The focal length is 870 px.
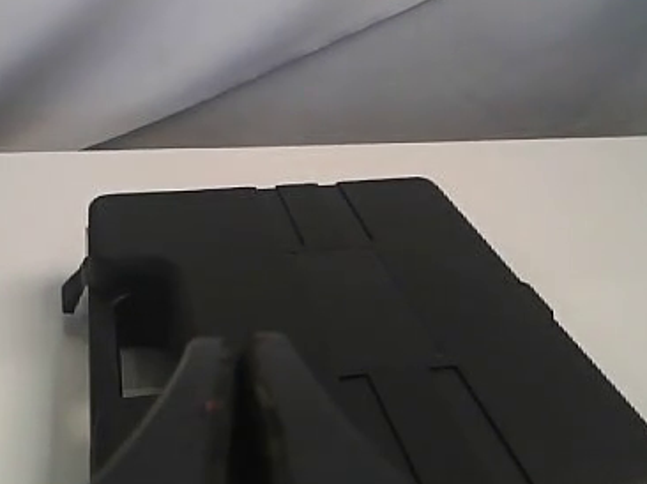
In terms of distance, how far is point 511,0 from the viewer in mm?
980

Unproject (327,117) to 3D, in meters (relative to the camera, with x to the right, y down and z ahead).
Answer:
(0.005, -0.145, 1.013)

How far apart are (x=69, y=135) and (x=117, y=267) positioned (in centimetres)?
60.6

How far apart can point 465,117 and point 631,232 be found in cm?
45.9

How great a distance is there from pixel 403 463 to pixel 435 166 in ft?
1.365

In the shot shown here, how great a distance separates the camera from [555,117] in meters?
1.069

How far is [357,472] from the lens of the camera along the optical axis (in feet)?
0.271

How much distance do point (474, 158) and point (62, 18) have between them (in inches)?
18.41

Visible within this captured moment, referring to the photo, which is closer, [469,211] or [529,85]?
[469,211]

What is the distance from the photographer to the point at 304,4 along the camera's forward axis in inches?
36.70

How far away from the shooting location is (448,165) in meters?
0.690

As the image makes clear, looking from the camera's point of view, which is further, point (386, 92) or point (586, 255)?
point (386, 92)

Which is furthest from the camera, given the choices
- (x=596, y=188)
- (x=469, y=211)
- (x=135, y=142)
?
(x=135, y=142)

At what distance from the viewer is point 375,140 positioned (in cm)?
104.1

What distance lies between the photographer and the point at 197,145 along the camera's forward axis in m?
1.000

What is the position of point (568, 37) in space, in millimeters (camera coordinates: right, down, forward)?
(275, -232, 1017)

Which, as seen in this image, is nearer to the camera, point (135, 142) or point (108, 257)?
point (108, 257)

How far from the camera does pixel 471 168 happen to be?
68.9cm

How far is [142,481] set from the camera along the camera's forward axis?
3.09 inches

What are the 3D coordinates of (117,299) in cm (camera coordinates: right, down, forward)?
(-9.8, 2.8, 40.8)

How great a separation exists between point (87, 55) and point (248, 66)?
177 mm

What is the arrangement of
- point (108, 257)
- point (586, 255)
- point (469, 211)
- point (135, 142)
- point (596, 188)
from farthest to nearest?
point (135, 142) → point (596, 188) → point (469, 211) → point (586, 255) → point (108, 257)

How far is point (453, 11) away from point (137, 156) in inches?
17.90
